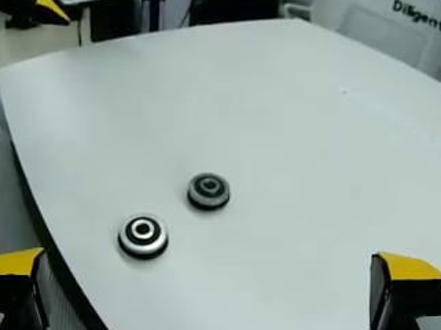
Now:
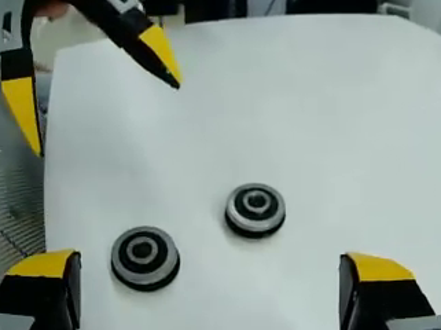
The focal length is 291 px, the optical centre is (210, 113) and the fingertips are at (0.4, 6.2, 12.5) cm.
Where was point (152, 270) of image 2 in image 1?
[151, 242]
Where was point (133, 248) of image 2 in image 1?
[136, 227]
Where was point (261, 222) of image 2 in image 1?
[215, 199]
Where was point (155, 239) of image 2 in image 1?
[150, 221]
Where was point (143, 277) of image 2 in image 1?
[144, 248]
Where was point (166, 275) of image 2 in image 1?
[161, 245]
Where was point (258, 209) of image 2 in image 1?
[212, 190]
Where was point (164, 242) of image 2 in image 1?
[156, 222]
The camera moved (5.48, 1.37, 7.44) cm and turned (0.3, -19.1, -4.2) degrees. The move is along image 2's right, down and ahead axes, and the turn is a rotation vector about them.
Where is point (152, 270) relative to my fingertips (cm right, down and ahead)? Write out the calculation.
Match in image 1: (151, 242)
Lens distortion: large, but it mostly cancels out here
With the camera's turn undone = (151, 242) rotated by (-0.3, 19.1, 4.2) degrees = (240, 241)
Parallax in x = 240 - 152 = 88 px
Pixels from centre = 240 - 210 = 30 px
Depth = (focal length * move right - pixels from centre * move ahead) / parallax = (291 * 5.48 - 30 * 7.44) / 88 = (1594.68 - 223.2) / 88 = 1371.48 / 88 = 15.6 cm
Right of the camera: about -3.5 cm
Down from the camera: about 9.5 cm
From the fingertips = (right, down, depth) - fingertips = (-3.5, 9.5, 15.6) - (0.4, 6.2, 12.5) = (-3.9, 3.3, 3.1) cm
Between the fingers? no
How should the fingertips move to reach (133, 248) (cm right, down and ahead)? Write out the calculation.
Match in image 1: (136, 227)
Lens distortion: large, but it mostly cancels out here
With the camera's turn undone = (136, 227) rotated by (-0.3, 19.1, 4.2) degrees = (227, 223)
Parallax in x = 227 - 133 = 94 px
Pixels from centre = 227 - 210 = 17 px
Depth = (focal length * move right - pixels from centre * move ahead) / parallax = (291 * 5.48 - 17 * 7.44) / 94 = (1594.68 - 126.48) / 94 = 1468.2 / 94 = 15.6 cm
Right of the camera: about -4.5 cm
Down from the camera: about 8.1 cm
From the fingertips = (right, down, depth) - fingertips = (-4.5, 8.1, 15.6) - (0.4, 6.2, 12.5) = (-4.9, 1.9, 3.1) cm
Between the fingers? no
